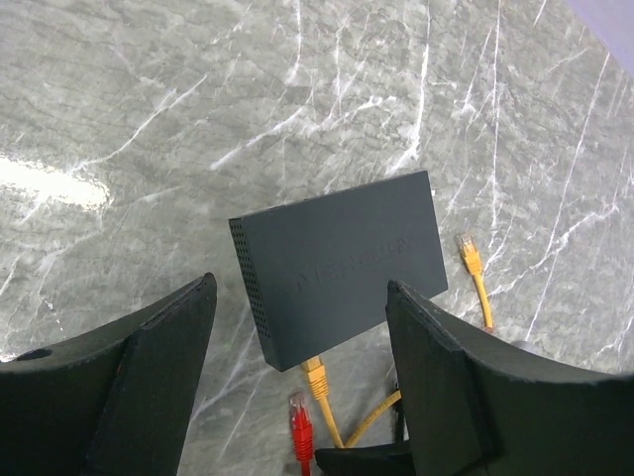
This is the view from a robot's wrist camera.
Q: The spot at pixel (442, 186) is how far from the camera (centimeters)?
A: 35.0 centimeters.
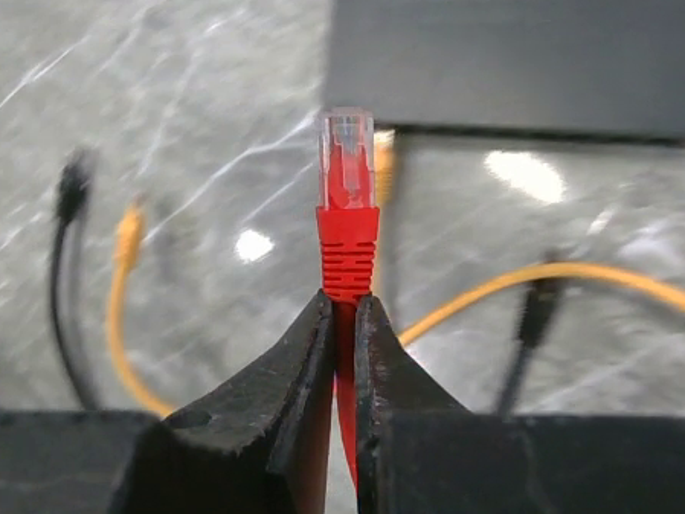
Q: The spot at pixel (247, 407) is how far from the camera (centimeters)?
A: 8.1 centimeters.
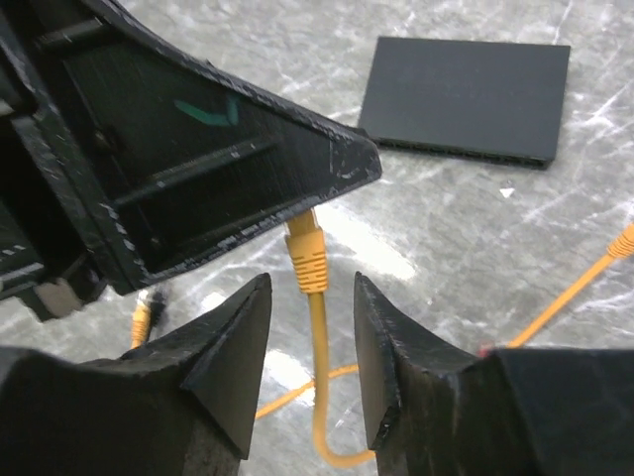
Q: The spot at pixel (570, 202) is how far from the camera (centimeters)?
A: 30.9 centimeters.
